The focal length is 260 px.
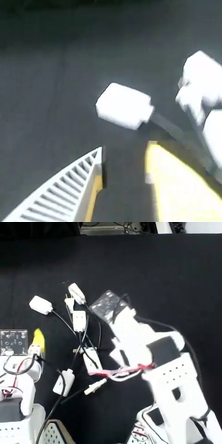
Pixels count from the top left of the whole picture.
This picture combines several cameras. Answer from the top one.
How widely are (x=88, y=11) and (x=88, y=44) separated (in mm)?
82

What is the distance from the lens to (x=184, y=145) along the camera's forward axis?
0.240m

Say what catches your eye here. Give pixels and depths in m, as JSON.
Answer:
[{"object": "white block", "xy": [124, 106], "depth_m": 0.255}]

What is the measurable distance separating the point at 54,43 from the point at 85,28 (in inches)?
1.98

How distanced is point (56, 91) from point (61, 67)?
42 millimetres

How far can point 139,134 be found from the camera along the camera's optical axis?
252 mm

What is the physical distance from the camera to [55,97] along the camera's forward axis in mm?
294

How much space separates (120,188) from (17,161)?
0.103 metres

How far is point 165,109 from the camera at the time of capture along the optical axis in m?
0.266

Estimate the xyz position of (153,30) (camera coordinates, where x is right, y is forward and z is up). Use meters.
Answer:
(0.058, 0.349, 0.109)

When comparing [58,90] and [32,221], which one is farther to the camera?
[58,90]

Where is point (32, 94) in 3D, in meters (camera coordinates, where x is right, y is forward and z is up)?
(-0.090, 0.300, 0.019)

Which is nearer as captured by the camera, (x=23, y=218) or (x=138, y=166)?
(x=23, y=218)

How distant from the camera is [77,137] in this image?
258 mm

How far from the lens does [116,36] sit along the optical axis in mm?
349

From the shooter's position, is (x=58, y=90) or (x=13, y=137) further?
(x=58, y=90)

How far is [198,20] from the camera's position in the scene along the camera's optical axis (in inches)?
13.91

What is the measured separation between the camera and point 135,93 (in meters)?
0.260
